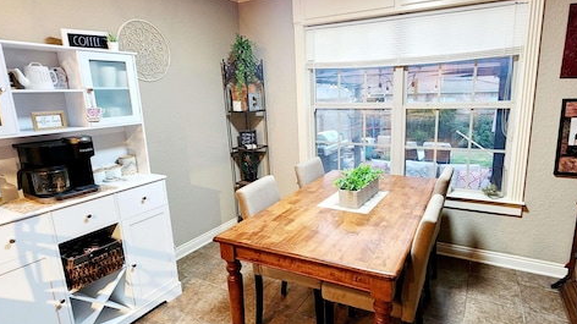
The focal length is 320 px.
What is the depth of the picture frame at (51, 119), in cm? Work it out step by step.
Edge pixels: (31, 121), (66, 119)
Physical span ≈ 20.3 cm
Span in the image = √((66 − 31)² + (121 − 119)²) = 35 px
Depth = focal length × physical span / span in the image = 320 × 20.3 / 35 = 185.6 cm
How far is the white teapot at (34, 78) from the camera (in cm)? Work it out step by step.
Edge pixels: (9, 72), (52, 72)
Physical span ≈ 24.8 cm
Span in the image = 52 − 9 = 43 px
Depth = focal length × physical span / span in the image = 320 × 24.8 / 43 = 184.6 cm
